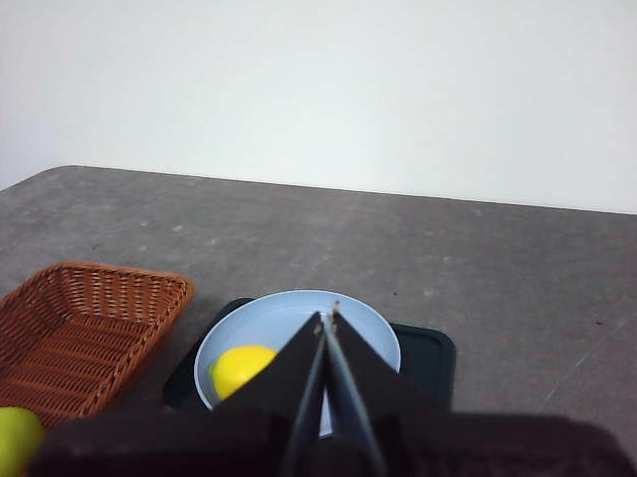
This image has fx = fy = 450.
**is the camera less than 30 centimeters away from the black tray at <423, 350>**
no

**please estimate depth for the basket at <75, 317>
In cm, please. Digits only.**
54.0

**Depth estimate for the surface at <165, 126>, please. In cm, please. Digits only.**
88.9

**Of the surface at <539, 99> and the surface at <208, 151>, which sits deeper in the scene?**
surface at <208, 151>

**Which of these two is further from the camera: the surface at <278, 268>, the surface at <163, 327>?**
surface at <278, 268>

